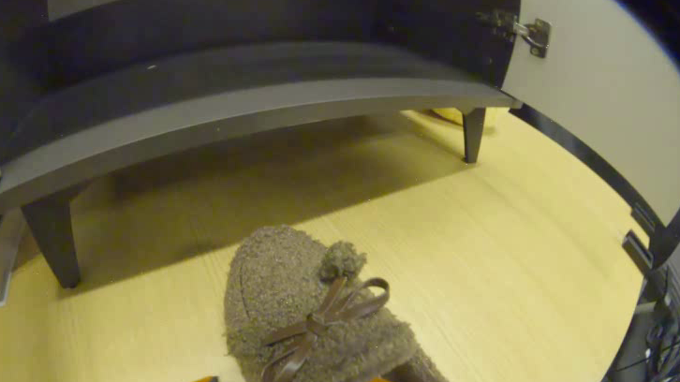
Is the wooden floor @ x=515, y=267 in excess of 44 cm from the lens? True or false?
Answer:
False.
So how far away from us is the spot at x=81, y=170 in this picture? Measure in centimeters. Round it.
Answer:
Looks like 11 cm.
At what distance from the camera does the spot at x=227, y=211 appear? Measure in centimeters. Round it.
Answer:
Looks like 24 cm.
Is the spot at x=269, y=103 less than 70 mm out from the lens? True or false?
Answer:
False.
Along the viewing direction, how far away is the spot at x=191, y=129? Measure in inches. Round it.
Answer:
It's 5 in away.
